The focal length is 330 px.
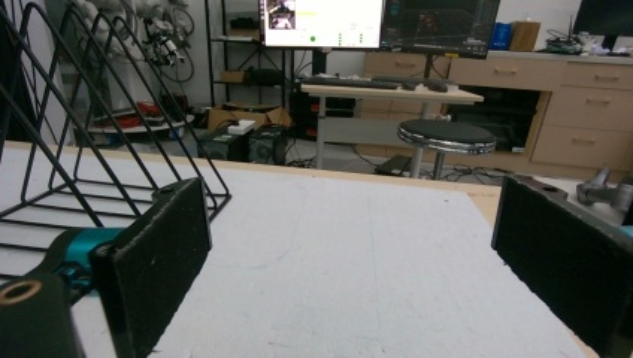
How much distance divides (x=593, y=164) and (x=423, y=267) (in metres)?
2.713

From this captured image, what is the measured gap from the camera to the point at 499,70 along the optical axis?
213.5cm

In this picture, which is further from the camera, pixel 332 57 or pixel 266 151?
pixel 332 57

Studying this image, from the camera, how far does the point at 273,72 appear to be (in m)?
2.925

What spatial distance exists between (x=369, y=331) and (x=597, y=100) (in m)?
2.697

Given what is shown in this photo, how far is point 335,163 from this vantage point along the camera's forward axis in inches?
94.02

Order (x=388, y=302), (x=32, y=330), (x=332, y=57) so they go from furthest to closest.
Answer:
(x=332, y=57), (x=388, y=302), (x=32, y=330)

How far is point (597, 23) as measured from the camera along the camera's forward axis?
7.335 feet

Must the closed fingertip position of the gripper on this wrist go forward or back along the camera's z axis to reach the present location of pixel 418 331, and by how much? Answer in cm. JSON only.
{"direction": "forward", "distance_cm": 9.1}

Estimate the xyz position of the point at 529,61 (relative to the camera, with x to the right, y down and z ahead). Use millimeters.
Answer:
(1384, -763, 2084)

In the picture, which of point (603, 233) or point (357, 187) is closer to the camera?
point (603, 233)

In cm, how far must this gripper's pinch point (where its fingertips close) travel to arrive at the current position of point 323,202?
25.2

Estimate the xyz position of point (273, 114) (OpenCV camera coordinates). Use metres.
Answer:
(-0.343, -0.534, 2.654)

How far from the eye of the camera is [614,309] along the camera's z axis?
6.2 centimetres

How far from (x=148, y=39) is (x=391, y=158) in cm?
224.1

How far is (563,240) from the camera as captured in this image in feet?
0.239

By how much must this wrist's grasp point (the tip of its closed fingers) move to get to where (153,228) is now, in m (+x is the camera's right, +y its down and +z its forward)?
(-0.042, 0.002, -0.046)

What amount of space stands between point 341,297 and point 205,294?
0.094m

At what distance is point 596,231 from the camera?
65 mm

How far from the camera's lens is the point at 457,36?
1.581 meters

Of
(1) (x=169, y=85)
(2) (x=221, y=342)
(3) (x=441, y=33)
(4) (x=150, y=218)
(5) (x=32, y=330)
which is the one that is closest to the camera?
(5) (x=32, y=330)

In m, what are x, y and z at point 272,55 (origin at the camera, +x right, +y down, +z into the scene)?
(-0.418, -1.189, 3.113)

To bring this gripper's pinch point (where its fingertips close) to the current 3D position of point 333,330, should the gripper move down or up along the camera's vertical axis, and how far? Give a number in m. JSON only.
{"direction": "down", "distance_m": 0.086}

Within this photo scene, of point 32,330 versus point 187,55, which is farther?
point 187,55

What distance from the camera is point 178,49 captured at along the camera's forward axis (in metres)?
2.807

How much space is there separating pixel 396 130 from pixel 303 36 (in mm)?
721

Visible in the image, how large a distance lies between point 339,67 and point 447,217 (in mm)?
2731
